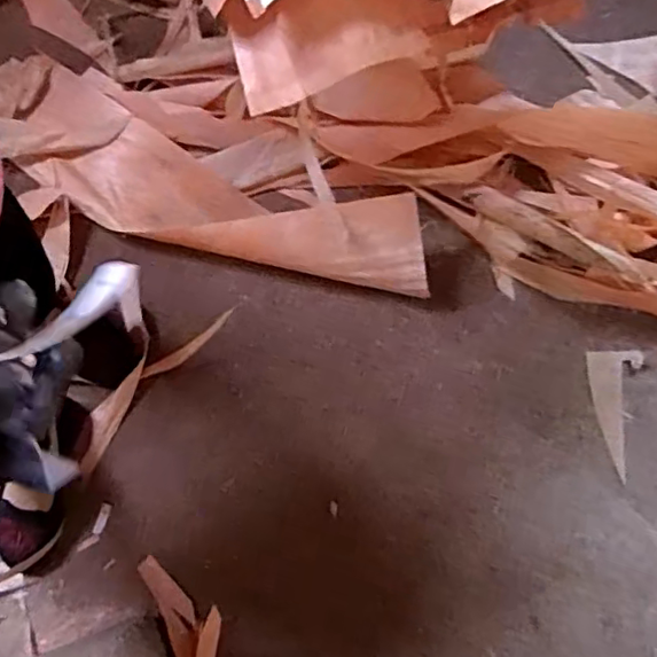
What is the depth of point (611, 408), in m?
0.983
